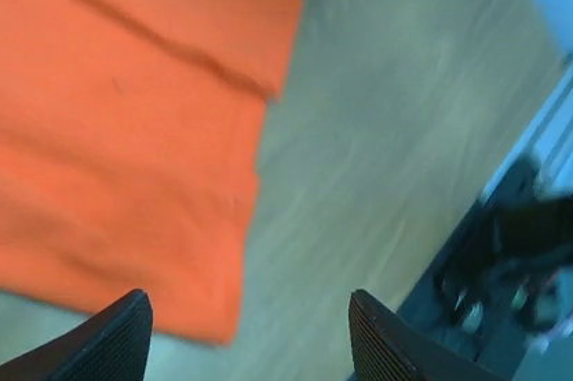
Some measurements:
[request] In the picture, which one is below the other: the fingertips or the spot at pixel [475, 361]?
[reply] The spot at pixel [475, 361]
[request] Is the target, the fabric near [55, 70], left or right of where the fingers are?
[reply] left
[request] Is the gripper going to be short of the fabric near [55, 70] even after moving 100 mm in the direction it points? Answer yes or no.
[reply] Yes
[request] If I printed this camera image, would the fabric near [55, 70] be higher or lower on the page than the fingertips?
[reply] Higher
